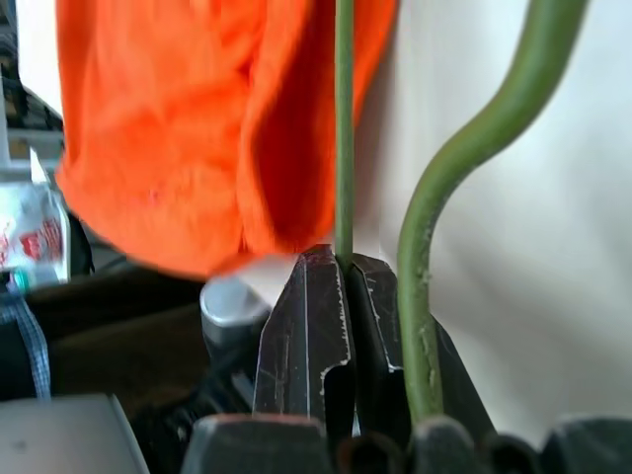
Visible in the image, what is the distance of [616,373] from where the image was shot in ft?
0.36

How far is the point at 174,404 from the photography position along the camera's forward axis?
1.115ft

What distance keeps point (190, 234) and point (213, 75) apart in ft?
0.21

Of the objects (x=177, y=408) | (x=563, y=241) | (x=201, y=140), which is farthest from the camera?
(x=177, y=408)

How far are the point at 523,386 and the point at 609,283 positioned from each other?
4.2 cm

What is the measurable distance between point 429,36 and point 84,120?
0.802 ft

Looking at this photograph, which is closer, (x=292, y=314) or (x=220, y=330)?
(x=292, y=314)

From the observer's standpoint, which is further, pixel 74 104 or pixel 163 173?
pixel 74 104

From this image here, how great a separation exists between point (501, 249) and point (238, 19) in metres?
0.12

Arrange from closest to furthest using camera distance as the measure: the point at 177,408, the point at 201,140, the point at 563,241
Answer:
the point at 563,241
the point at 201,140
the point at 177,408

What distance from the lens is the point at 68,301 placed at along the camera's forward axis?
0.76 metres

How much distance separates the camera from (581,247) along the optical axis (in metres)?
0.11

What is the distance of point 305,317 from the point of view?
0.06m

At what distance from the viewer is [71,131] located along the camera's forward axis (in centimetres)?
27.9

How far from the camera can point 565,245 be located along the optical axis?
108 mm

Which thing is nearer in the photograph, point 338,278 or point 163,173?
point 338,278

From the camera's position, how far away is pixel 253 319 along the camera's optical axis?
0.42 metres

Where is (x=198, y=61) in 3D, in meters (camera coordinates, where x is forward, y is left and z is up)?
(0.163, 0.047, 0.074)

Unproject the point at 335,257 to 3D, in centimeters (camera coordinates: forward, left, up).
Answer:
(8.2, -0.5, -0.4)

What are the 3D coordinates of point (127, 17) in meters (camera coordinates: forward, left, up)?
(0.217, 0.104, 0.124)

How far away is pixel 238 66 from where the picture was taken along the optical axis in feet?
0.49

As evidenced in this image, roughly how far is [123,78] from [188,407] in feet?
0.87

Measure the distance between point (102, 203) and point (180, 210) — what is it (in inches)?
3.83
